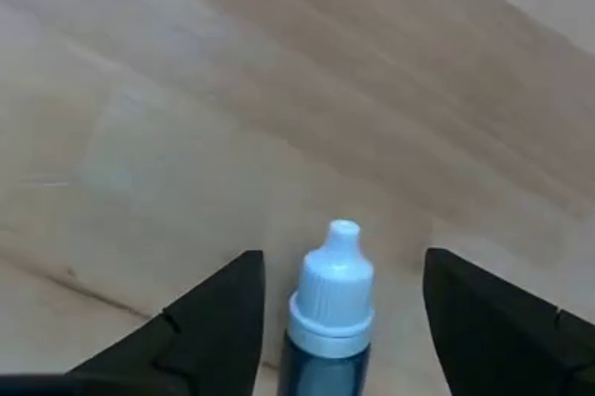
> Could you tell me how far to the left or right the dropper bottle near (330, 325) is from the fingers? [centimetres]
Left 0.6 centimeters.
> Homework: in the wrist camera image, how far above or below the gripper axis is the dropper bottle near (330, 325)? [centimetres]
Down 0.4 centimeters.
